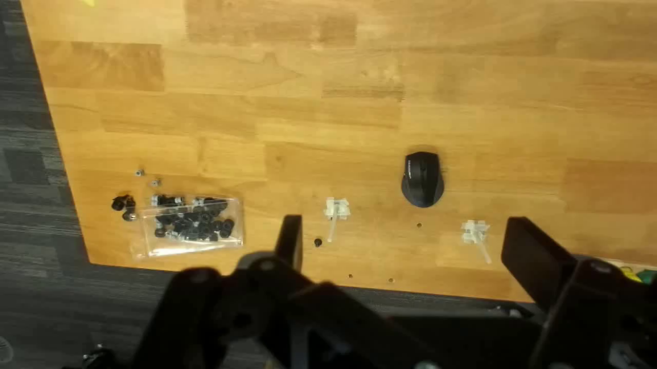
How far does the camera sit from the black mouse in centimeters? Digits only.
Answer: 64.2
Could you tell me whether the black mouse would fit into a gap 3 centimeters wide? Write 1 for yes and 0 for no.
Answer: 0
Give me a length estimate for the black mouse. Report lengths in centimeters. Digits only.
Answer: 9.7
